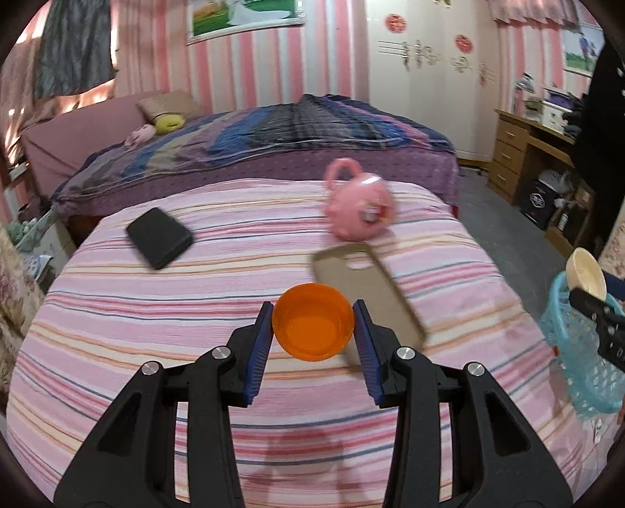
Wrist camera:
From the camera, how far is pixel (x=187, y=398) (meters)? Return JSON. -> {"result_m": 0.061}
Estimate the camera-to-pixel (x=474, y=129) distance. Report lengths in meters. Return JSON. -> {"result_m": 1.888}
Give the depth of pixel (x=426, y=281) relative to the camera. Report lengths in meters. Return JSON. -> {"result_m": 0.237}
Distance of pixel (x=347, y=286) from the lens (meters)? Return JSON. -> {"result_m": 0.245}
